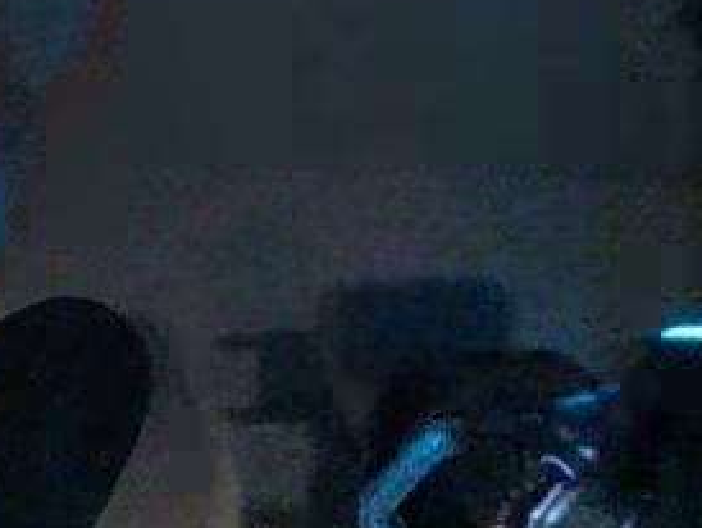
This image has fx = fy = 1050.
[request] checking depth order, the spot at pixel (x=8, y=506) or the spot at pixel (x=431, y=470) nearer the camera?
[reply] spot at pixel (x=8, y=506)
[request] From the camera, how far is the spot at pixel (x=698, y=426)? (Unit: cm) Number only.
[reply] 9.0
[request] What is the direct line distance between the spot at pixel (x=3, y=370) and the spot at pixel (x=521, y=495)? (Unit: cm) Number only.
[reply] 4.7
